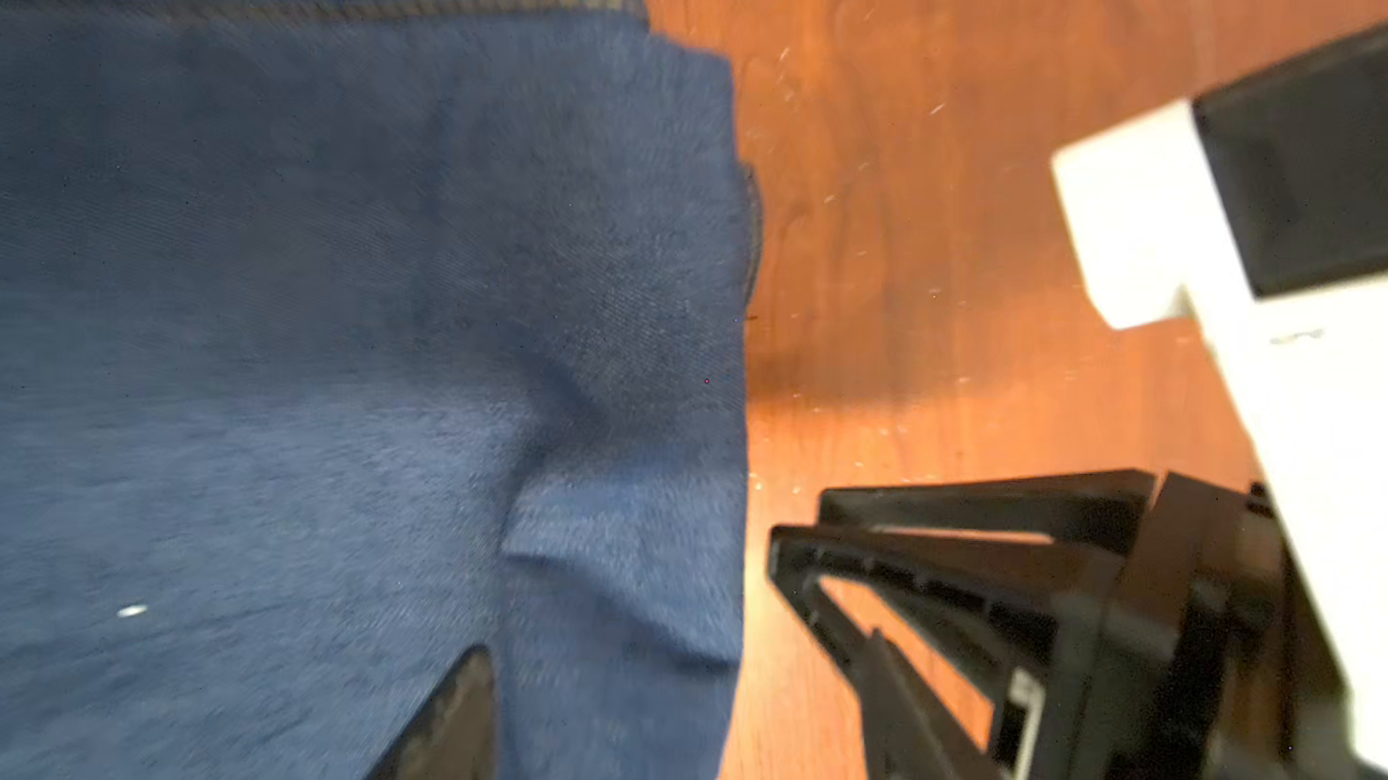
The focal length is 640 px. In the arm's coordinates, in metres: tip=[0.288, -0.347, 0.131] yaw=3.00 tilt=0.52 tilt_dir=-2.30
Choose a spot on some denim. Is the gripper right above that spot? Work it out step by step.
Denim: at (70, 464)
Where the gripper would land: (564, 459)
Error right in the image: about -0.116 m
Error up in the image: about 0.016 m
Image right, in the arm's axes = (cos(yaw), sin(yaw)) = (cos(3.00), sin(3.00)) = (-0.990, 0.141)
Image up, in the arm's axes = (-sin(yaw), cos(yaw)) = (-0.141, -0.990)
Move = error right * image right + error up * image up = -0.116 * (-0.990, 0.141) + 0.016 * (-0.141, -0.990) = (0.113, -0.032) m
Target = tip + move = (0.288, -0.347) + (0.113, -0.032) = (0.401, -0.379) m
Distance to move = sqrt(0.113^2 + (-0.032)^2) = 0.117 m
Lined up (within 0.02 m)? 0.117 >= 0.02, so no
